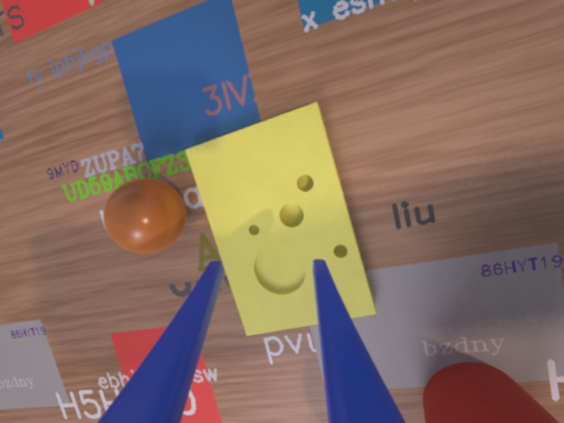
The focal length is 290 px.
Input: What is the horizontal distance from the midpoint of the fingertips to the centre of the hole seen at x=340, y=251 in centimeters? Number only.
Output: 3
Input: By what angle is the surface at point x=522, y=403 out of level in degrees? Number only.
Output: 82
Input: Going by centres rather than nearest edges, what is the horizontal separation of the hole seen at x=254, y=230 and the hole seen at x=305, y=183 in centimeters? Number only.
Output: 4
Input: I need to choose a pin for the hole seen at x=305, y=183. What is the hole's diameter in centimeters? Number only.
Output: 1
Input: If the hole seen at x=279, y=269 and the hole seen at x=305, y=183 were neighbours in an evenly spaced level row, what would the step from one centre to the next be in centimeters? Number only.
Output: 6
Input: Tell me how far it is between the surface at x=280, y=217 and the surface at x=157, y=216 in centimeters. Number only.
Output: 7
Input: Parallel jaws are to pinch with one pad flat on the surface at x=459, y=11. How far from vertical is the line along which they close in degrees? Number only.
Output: 0
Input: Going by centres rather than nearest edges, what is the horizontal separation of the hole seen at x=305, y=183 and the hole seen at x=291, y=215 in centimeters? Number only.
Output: 2
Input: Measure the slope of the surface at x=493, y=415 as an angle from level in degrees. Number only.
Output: 83
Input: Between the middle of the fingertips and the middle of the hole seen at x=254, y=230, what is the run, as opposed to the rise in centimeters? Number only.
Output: 3
